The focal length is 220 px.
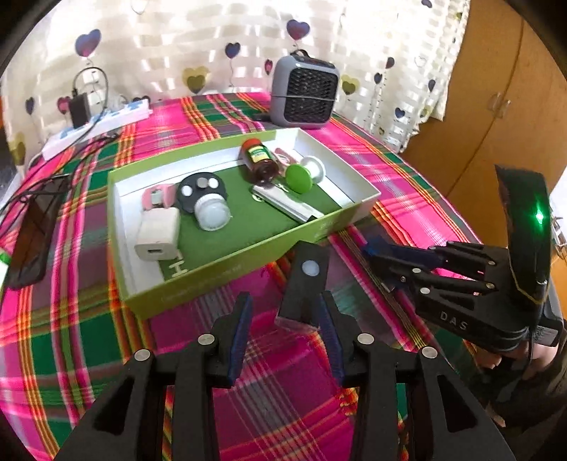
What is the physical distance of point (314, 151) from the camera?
0.261 meters

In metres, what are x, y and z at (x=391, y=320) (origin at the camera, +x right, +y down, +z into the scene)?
(0.090, 0.066, 0.158)

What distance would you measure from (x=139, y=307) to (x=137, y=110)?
384mm

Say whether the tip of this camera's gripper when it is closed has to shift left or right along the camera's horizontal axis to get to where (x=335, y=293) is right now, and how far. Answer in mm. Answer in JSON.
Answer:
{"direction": "right", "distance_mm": 42}

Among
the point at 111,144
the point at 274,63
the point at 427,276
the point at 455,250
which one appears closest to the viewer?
the point at 427,276

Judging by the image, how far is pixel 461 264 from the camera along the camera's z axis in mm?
144

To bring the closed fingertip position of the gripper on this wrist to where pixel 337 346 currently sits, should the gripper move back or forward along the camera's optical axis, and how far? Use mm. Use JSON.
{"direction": "back", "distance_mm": 56}

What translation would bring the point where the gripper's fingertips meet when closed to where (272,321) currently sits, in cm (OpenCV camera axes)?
(-0.7, 2.1, 1.3)

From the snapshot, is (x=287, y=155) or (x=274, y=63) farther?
(x=274, y=63)

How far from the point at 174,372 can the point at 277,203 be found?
6.65 inches

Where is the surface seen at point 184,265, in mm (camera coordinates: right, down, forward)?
(-75, 18, 154)

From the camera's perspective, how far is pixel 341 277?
177mm

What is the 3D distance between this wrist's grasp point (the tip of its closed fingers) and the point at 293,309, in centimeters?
1.0

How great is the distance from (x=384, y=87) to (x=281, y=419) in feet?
3.341

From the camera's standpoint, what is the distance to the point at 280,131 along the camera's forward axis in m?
0.252

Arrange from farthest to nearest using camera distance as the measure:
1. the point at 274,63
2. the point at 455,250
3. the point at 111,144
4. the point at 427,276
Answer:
the point at 274,63
the point at 111,144
the point at 455,250
the point at 427,276

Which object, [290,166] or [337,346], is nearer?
[337,346]

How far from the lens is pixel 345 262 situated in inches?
7.39

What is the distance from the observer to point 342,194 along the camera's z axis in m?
0.244

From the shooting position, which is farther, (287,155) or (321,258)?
(287,155)

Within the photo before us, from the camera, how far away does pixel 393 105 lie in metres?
0.691

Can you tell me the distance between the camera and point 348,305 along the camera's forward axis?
0.161 m

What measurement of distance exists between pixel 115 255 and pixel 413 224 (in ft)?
1.009

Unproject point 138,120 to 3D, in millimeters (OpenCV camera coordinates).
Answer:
(-276, -230, 303)

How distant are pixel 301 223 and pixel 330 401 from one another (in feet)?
0.491

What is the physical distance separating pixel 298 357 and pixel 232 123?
0.345 m

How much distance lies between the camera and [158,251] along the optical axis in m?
0.143
